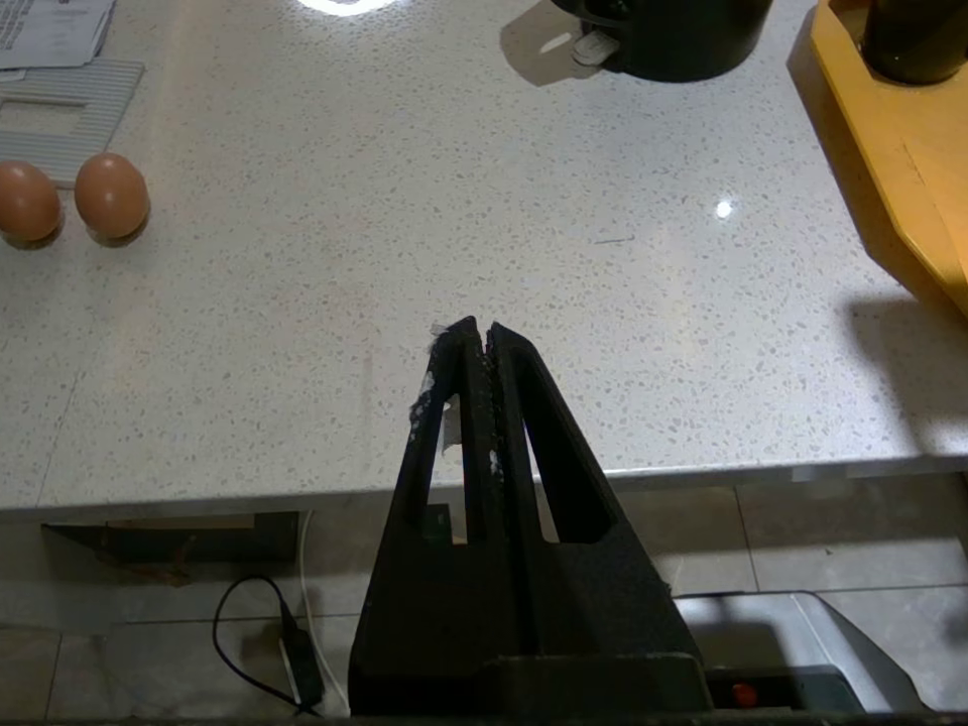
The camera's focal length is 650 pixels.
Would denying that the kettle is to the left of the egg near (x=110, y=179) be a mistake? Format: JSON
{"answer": "no"}
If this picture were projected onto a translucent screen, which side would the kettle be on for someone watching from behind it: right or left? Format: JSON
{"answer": "left"}
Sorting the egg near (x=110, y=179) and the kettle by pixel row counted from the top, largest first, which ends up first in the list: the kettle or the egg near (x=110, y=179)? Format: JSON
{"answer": "the egg"}
